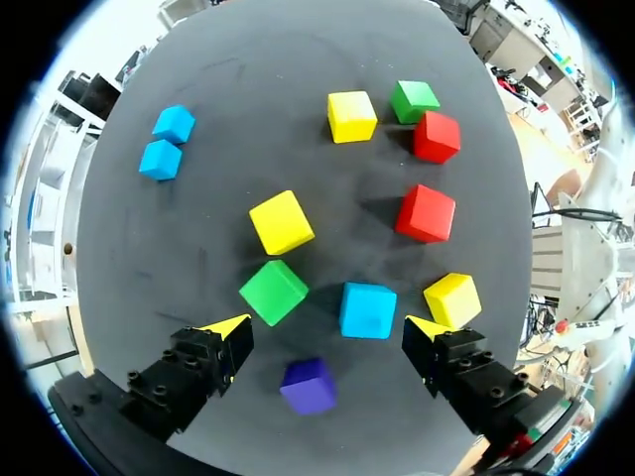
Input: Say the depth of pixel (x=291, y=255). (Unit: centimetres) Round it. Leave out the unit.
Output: 15
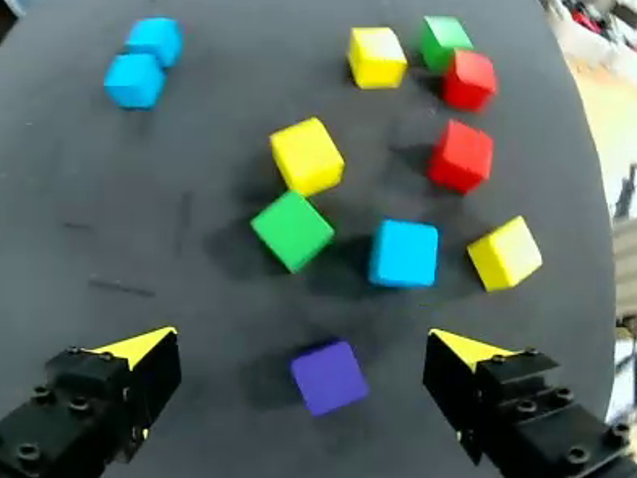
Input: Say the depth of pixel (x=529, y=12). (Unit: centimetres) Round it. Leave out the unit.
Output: 27
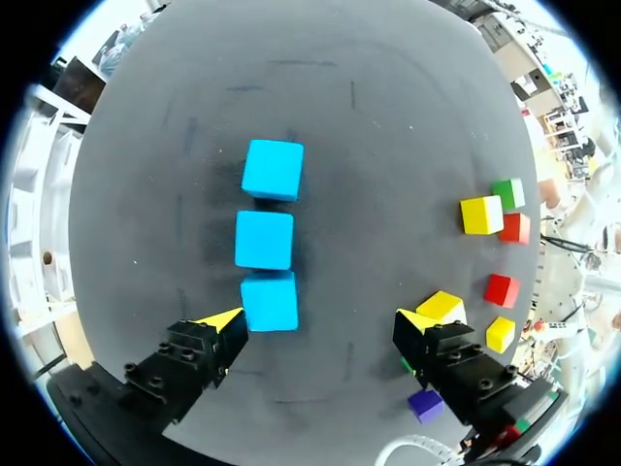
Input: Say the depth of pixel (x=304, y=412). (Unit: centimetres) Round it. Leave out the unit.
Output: 14
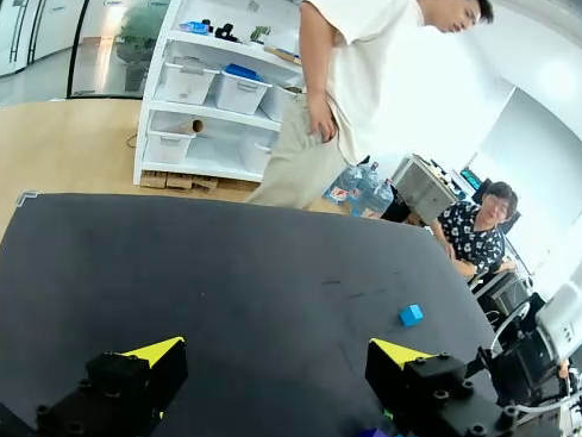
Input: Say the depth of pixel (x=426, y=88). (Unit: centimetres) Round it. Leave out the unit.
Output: 209
